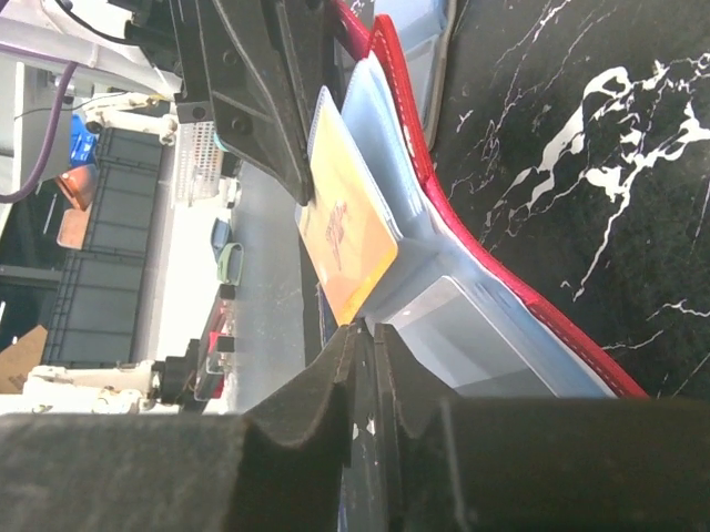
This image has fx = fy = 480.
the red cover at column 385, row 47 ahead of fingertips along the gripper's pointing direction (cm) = 6
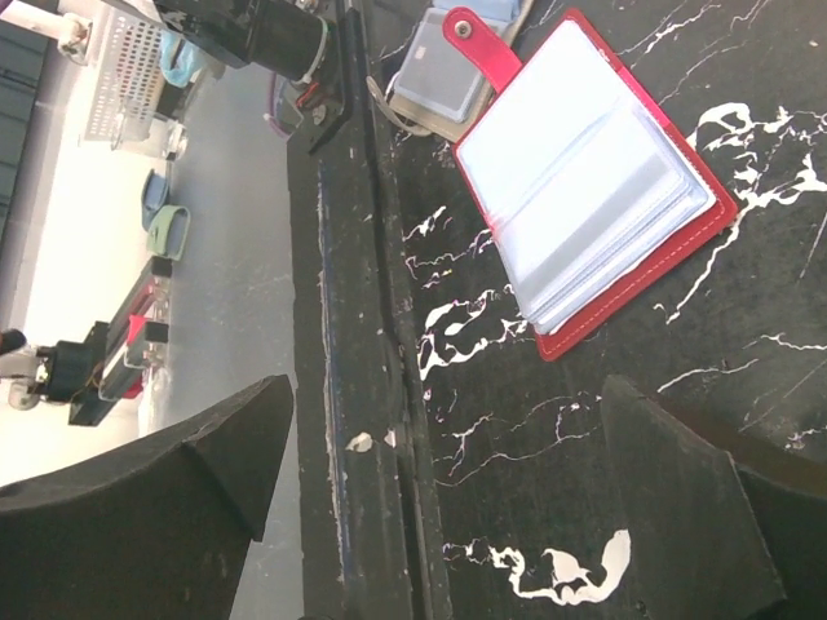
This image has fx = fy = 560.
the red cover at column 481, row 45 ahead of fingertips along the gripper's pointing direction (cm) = 24
